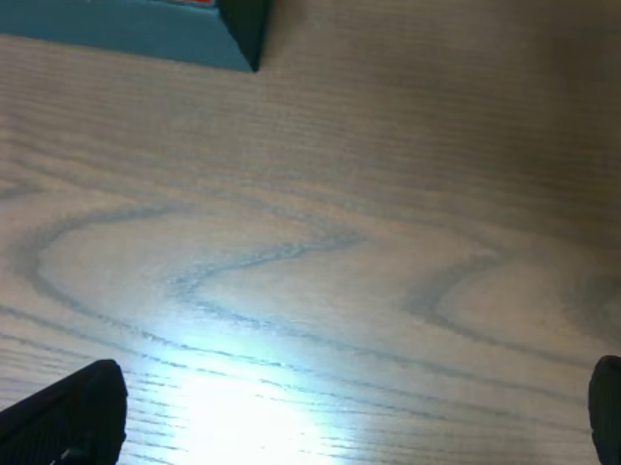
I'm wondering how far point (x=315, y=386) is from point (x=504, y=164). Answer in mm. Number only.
169
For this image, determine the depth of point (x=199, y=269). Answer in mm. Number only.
284
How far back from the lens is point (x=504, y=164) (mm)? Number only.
267
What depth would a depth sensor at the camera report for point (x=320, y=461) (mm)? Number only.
274
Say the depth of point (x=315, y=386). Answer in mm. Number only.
275
